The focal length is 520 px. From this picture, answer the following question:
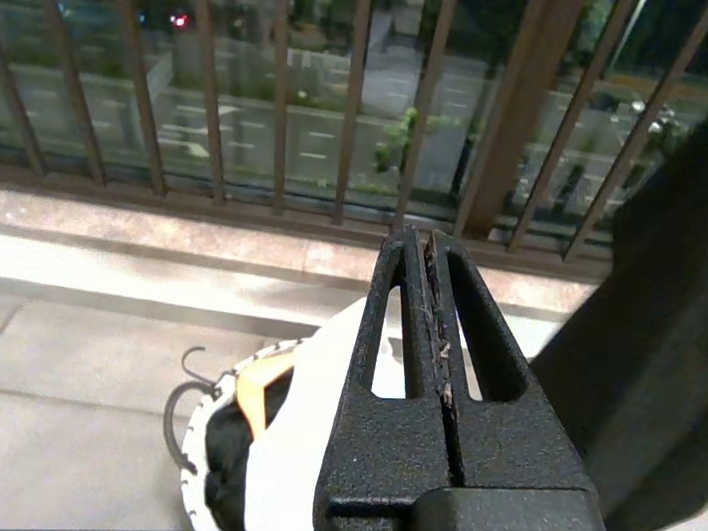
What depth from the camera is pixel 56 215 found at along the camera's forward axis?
1.096 metres

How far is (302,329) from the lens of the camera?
48.19 inches

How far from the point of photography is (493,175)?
95.9 cm

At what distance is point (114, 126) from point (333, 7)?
499mm

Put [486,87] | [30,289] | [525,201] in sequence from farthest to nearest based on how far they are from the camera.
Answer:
[30,289]
[525,201]
[486,87]

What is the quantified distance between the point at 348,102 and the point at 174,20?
30.5 cm

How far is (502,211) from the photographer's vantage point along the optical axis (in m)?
1.053

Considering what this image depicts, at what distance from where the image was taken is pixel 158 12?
842mm

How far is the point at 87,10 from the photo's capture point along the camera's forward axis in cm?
85.6

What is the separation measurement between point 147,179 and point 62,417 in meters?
0.515

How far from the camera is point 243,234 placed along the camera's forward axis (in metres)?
1.107

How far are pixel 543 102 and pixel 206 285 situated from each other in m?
0.784

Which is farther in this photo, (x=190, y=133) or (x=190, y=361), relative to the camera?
(x=190, y=361)

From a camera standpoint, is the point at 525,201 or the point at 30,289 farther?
the point at 30,289

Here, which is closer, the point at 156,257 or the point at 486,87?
the point at 486,87

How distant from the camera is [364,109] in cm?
91.4

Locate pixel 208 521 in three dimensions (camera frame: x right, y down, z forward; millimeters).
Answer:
(-198, 352, 728)

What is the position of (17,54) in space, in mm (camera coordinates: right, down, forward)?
(-586, -368, 931)

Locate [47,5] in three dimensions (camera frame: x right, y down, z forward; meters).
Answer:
(-0.487, -0.416, 0.848)

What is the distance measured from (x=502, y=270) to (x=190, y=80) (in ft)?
2.347

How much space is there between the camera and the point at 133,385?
1.149 m

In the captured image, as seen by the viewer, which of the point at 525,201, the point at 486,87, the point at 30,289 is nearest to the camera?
the point at 486,87

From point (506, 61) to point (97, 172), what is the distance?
2.663ft
